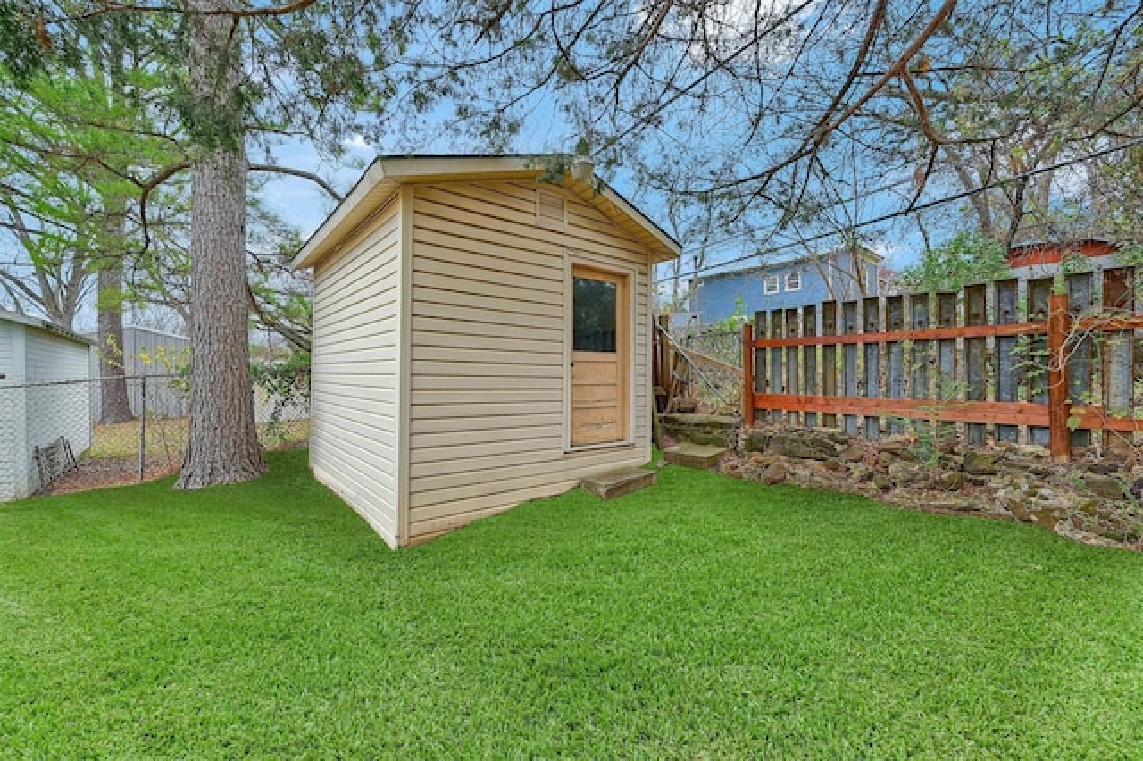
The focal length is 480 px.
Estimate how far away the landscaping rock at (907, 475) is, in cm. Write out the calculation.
Opposite edges: (888, 471), (931, 477)
Actual size ≈ 33.6 cm
Size in the image = √((931 - 888)² + (477 - 471)²) = 43 px
Depth = focal length · actual size / size in the image = 480 · 33.6 / 43 = 375.1 cm
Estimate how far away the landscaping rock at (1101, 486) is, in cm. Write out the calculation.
Opposite edges: (1084, 483), (1122, 490)
Actual size ≈ 23.2 cm
Size in the image = √((1122 - 1084)² + (490 - 483)²) = 39 px
Depth = focal length · actual size / size in the image = 480 · 23.2 / 39 = 285.5 cm
